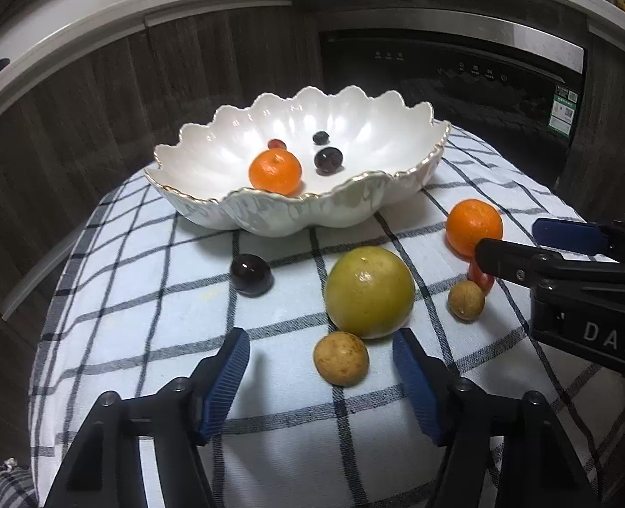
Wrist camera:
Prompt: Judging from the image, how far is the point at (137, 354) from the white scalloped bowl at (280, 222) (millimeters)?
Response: 130 mm

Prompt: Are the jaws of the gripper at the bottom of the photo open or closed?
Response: The jaws are open, with a gap between them.

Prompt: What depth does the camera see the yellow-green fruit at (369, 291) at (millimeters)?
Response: 118 mm

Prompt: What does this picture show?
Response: A black gripper with blue pads reaches toward fruit on a table with a checked cloth, where a white scalloped bowl holds a few more pieces of fruit.

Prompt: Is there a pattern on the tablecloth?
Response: Yes, the tablecloth has a pattern of dark crossing lines on white.

